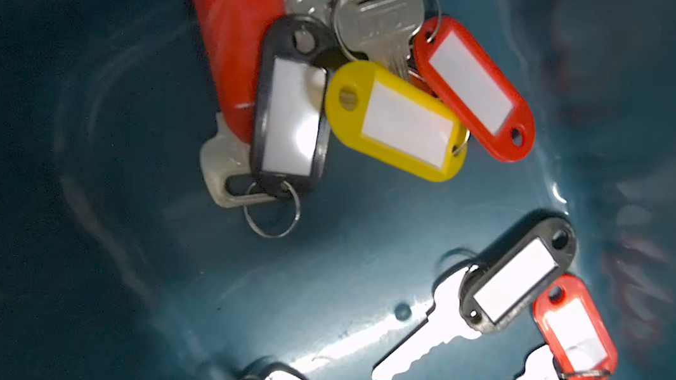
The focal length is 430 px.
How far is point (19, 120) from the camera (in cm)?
10.3
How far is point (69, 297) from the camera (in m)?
0.112
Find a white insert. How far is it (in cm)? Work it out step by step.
Position in the image: (406, 126)
Edge pixels: (367, 107), (448, 143)
Span in the image = √((448 - 367)² + (143 - 107)²) = 89 px
True span ≈ 2.6 cm
Depth = focal length × true span / span in the image = 430 × 2.6 / 89 = 12.6 cm
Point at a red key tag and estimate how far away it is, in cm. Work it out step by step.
Position in the image: (457, 69)
Edge pixels: (422, 27), (527, 153)
Span in the image = √((527 - 422)² + (153 - 27)²) = 164 px
True span ≈ 4.8 cm
Depth = focal length × true span / span in the image = 430 × 4.8 / 164 = 12.6 cm
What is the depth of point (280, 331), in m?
0.141
